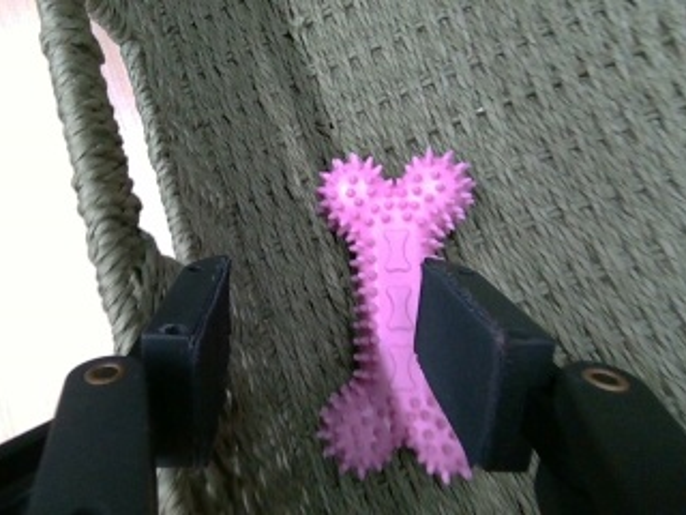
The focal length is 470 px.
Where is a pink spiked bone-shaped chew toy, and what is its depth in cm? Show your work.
Position in the image: (393, 217)
Endpoints: (394, 449), (396, 178)
Size in pixels = √((396 - 394)² + (449 - 178)²) = 271 px
Actual size ≈ 9.7 cm
Depth = focal length · actual size / size in pixels = 470 · 9.7 / 271 = 16.8 cm
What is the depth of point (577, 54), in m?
0.19
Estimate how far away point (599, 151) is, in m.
0.19
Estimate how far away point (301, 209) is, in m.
0.21
